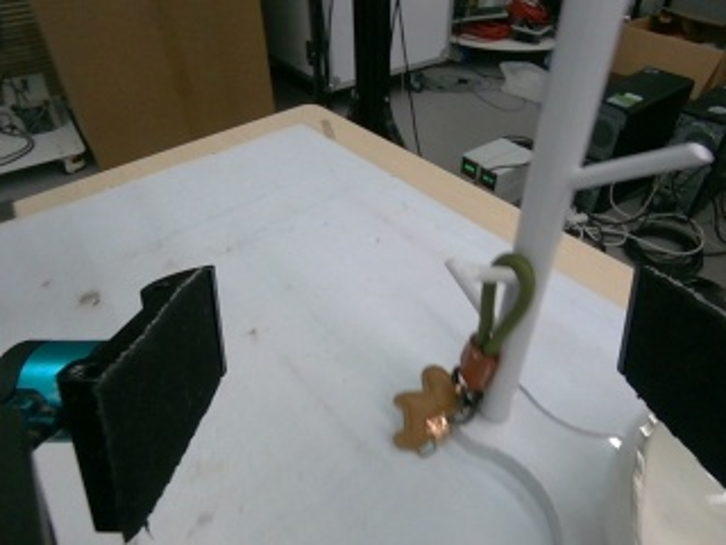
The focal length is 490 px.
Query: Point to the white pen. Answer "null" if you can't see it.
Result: null
